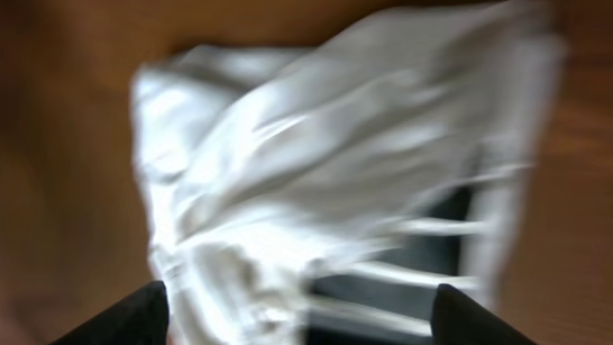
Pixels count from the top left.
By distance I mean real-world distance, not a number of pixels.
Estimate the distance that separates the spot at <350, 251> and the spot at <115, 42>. 21.8 cm
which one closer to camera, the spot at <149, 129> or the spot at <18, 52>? the spot at <149, 129>
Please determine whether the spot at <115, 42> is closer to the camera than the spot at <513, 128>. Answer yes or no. no
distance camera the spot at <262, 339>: 22.8 cm
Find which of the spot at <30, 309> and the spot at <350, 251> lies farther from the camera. the spot at <30, 309>
